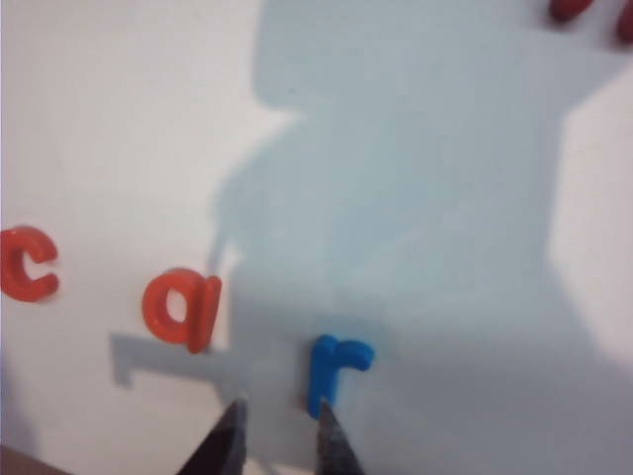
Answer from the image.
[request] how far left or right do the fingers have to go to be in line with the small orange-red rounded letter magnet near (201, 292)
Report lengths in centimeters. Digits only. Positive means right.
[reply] -2.7
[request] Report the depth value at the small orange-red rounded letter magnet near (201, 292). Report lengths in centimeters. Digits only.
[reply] 13.0
